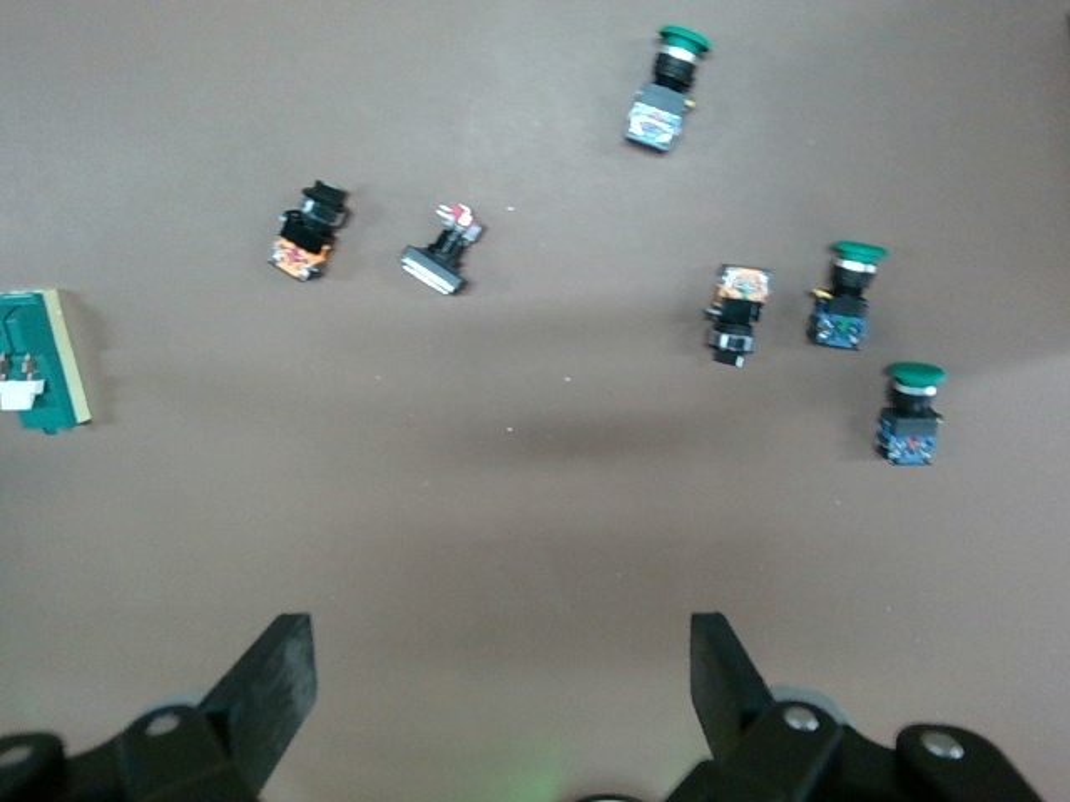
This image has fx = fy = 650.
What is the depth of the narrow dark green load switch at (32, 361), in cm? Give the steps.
True size ≈ 12.4 cm
Edge pixels: (15, 292), (50, 433)
Apparent size = √((50 - 15)² + (433 - 292)²) = 145 px
Distance from the camera = focal length × true size / apparent size = 650 × 12.4 / 145 = 55.6 cm
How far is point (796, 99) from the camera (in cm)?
47.4
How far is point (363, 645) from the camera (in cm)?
64.4
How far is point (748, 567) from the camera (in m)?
0.585
